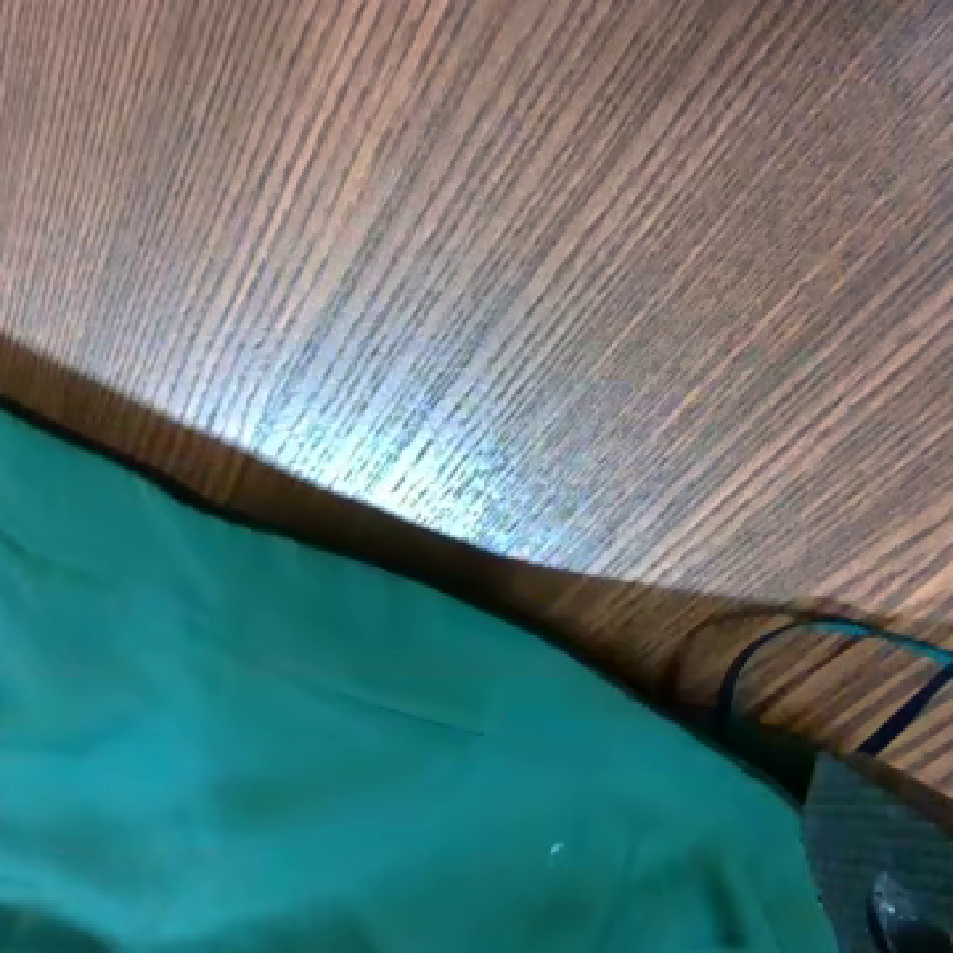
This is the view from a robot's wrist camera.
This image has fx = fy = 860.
How far to the left or right of where the gripper is pointing is the green fabric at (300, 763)? Use inches.
Answer:
Approximately 1.2 inches left.
The green fabric: how far in front of the fingers, along the direction the hand points? Use inches.
Answer:
Roughly 4.2 inches ahead of the tips.
